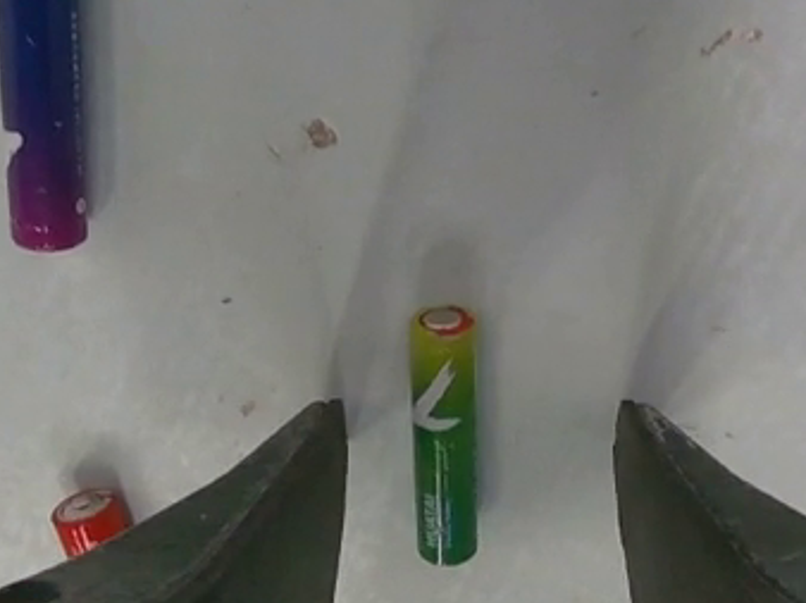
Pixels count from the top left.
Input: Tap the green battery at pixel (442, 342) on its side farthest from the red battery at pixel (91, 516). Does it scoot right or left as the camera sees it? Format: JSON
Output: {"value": "left"}
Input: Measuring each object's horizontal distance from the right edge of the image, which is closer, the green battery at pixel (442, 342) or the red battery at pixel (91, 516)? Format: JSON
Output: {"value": "the green battery"}
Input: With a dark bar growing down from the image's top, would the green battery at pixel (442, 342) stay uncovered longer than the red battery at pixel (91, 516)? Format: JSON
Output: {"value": "no"}
